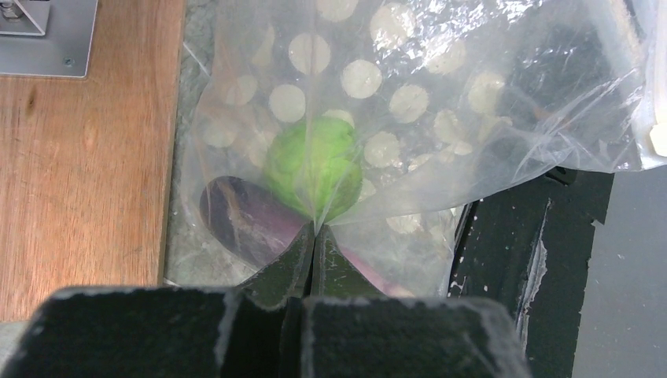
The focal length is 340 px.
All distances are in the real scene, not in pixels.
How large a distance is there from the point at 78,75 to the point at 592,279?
1.493ft

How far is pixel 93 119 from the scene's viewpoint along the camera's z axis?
0.809 ft

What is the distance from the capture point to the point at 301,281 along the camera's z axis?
0.279ft

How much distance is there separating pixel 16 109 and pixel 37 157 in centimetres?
4.1

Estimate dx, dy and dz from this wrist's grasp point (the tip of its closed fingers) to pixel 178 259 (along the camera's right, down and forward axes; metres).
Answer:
(-0.103, 0.031, 0.091)

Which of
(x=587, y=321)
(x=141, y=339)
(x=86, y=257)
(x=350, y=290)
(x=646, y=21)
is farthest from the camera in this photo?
(x=587, y=321)

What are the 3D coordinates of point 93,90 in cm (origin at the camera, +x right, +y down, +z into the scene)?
(-18.0, -7.5, 25.3)

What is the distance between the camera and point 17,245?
213mm

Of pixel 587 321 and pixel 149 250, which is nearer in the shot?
pixel 149 250

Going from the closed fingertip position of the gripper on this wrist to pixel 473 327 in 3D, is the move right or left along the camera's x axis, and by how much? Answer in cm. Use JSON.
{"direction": "right", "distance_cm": 1.9}

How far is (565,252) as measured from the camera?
0.984ft

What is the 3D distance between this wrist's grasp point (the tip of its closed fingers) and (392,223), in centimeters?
12.8

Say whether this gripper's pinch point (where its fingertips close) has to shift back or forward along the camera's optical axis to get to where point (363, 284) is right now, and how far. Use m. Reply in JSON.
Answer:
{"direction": "back", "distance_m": 0.067}

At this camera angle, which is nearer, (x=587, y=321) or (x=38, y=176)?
(x=38, y=176)

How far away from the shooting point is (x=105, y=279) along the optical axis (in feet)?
0.708

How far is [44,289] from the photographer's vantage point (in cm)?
20.8

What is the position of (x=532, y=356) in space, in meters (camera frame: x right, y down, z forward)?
(0.157, 0.129, 0.263)

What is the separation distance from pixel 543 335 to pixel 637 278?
12.0 cm

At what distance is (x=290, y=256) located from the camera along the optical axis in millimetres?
103

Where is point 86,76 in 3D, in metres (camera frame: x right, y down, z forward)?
(-0.187, -0.087, 0.255)

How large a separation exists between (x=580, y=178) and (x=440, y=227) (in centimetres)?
16.9

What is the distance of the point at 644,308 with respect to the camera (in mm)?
299

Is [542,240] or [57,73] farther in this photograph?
[542,240]

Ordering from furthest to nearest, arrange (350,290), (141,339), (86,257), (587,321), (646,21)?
(587,321), (646,21), (86,257), (350,290), (141,339)

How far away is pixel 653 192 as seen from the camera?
34.4cm

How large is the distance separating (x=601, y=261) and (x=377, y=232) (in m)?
0.215

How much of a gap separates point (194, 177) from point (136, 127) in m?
0.056
